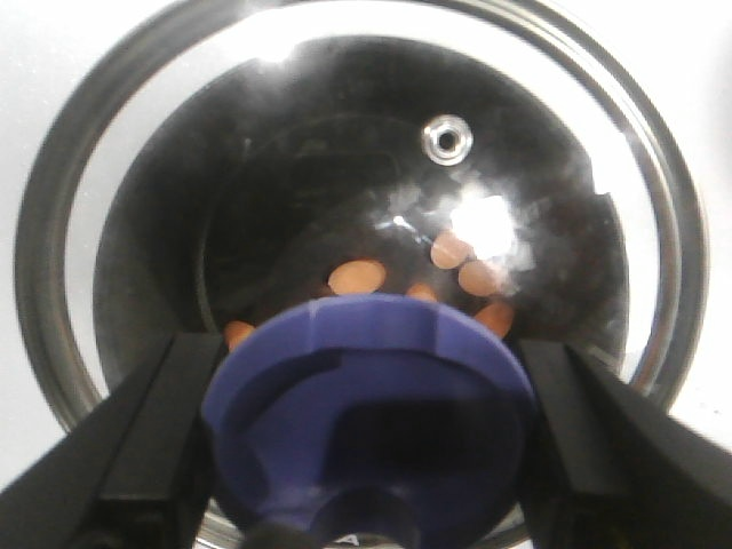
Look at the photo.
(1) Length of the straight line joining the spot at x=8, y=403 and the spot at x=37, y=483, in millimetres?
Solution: 223mm.
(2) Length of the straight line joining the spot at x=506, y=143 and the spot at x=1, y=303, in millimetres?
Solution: 232mm.
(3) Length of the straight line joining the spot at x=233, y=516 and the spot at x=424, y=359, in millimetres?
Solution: 41mm.
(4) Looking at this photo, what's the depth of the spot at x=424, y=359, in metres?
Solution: 0.093m.
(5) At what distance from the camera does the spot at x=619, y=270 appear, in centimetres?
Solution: 25.1cm.
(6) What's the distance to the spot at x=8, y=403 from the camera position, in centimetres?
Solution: 25.8cm.
